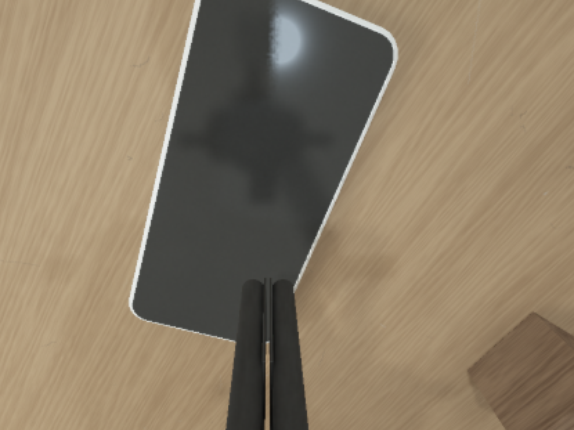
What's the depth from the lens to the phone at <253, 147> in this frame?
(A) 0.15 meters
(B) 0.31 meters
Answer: (A) 0.15 meters
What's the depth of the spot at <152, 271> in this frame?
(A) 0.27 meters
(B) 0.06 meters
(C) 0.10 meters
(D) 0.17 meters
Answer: (D) 0.17 meters
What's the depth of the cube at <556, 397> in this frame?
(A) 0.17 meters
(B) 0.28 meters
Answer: (A) 0.17 meters
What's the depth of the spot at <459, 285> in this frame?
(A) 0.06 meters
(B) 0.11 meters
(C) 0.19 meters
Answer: (C) 0.19 meters
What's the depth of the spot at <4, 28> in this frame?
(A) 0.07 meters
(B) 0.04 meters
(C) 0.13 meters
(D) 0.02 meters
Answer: (C) 0.13 meters
